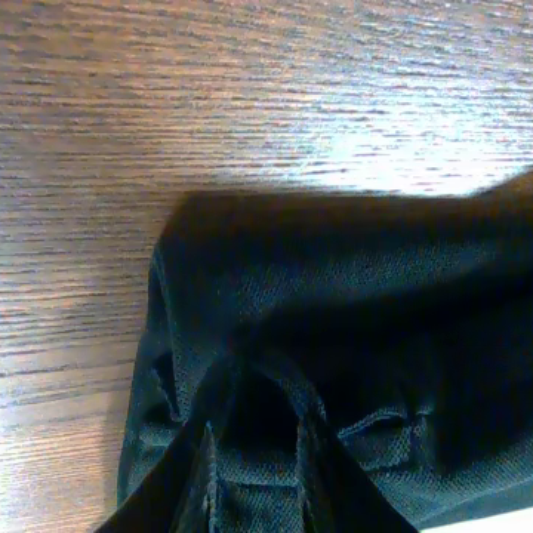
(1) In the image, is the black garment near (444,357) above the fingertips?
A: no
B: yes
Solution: B
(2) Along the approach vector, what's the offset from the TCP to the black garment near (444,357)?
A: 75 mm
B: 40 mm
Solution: B
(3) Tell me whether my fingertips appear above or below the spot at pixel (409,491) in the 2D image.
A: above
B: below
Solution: A
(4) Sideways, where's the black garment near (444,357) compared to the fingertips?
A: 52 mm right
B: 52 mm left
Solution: A
